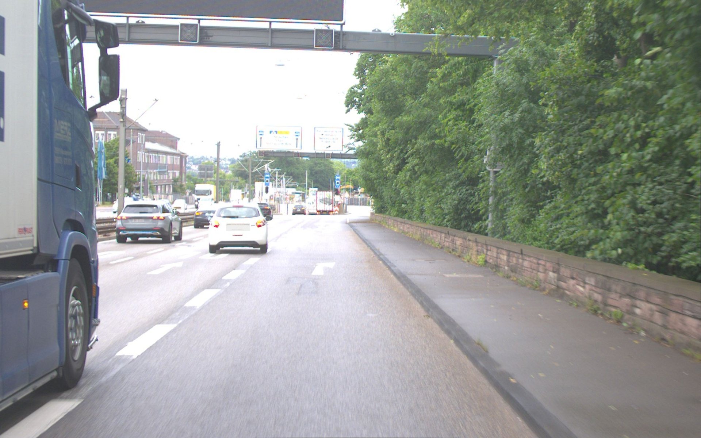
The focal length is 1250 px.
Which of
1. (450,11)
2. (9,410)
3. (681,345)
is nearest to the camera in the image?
(9,410)

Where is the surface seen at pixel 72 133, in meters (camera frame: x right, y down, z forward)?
(-2.20, -0.64, 9.97)

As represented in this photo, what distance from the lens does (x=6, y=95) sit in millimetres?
7504

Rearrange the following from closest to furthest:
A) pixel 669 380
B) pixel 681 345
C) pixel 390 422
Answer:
pixel 390 422
pixel 669 380
pixel 681 345

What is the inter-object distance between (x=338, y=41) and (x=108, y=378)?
70.4 feet

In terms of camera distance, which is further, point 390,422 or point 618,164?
point 618,164

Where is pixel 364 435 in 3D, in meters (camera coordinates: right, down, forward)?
(0.11, 1.45, 8.24)

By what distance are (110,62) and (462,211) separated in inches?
1193

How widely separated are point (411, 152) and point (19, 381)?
48.6 meters

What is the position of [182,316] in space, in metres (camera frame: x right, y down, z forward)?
(-2.20, 1.33, 16.53)

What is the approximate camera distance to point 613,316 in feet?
49.7

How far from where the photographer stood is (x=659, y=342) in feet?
42.9

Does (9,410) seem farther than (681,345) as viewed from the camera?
No

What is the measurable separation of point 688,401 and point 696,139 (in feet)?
21.7

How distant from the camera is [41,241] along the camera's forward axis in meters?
8.84

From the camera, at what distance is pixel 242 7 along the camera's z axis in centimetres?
3131

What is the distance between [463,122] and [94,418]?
97.3 feet

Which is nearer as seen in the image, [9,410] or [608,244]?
[9,410]

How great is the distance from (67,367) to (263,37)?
2281cm

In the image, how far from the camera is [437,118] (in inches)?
1622

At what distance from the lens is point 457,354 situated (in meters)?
12.5

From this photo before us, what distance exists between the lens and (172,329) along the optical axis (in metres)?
14.9

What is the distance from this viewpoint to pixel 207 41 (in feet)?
102
